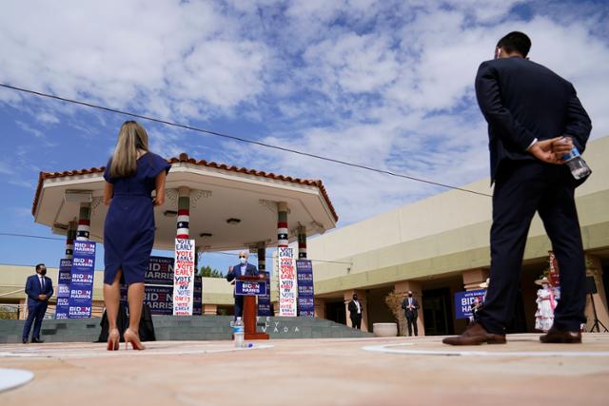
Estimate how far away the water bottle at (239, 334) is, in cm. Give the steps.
Endpoints: (237, 317), (239, 347)
True span ≈ 23.4 cm
Span in the image = √((239 − 237)² + (347 − 317)²) = 30 px
Focal length ≈ 460 px
Distance from the camera = focal length × true span / span in the image = 460 × 23.4 / 30 = 358.8 cm
